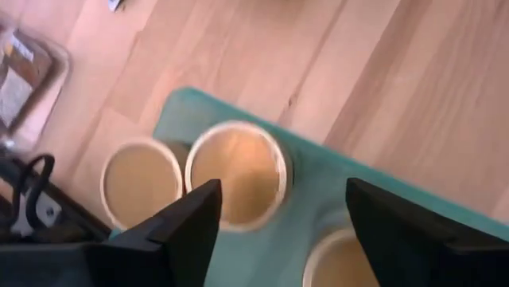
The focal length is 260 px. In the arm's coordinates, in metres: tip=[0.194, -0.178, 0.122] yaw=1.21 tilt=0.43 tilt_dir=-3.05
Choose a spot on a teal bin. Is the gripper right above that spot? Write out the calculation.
Teal bin: at (318, 191)
Spot straight below the gripper: (286, 184)
Gap right in the image ~ 0.019 m
Gap up in the image ~ -0.019 m
Image right, in the arm's axes = (cos(yaw), sin(yaw)) = (cos(1.21), sin(1.21)) = (0.353, 0.936)
Image up, in the arm's axes = (-sin(yaw), cos(yaw)) = (-0.936, 0.353)
Move = gap right * image right + gap up * image up = 0.019 * (0.353, 0.936) + (-0.019) * (-0.936, 0.353) = (0.024, 0.011) m
Target = tip + move = (0.194, -0.178) + (0.024, 0.011) = (0.218, -0.167) m
Length of the move = sqrt(0.024**2 + 0.011**2) = 0.026 m
Lined up (within 0.02 m)? 0.026 >= 0.02, so no
